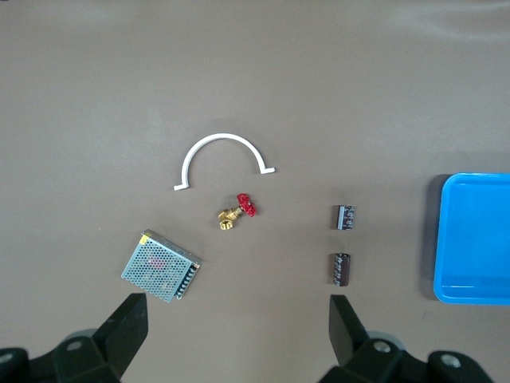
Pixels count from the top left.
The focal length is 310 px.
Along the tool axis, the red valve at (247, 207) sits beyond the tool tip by 43.1 cm.
